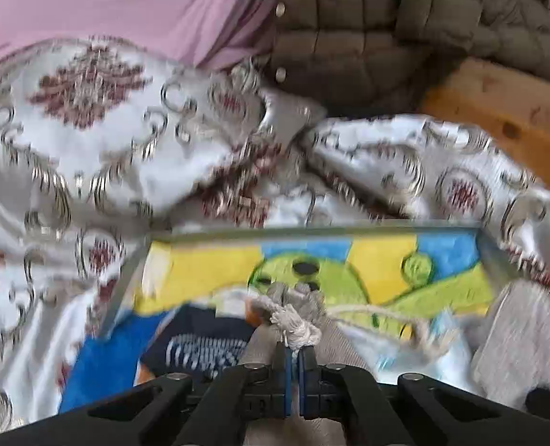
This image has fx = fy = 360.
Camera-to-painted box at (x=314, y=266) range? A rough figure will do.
34 centimetres from the camera.
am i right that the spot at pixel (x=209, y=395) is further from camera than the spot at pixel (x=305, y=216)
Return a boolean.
false
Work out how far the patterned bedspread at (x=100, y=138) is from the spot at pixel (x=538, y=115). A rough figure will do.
Approximately 56 centimetres.
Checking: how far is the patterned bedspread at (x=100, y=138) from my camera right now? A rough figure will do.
Approximately 37 centimetres.
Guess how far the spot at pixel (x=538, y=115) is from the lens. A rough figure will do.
Its depth is about 37 centimetres.
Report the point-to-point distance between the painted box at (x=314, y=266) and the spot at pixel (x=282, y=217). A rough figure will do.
They're about 10 centimetres apart.
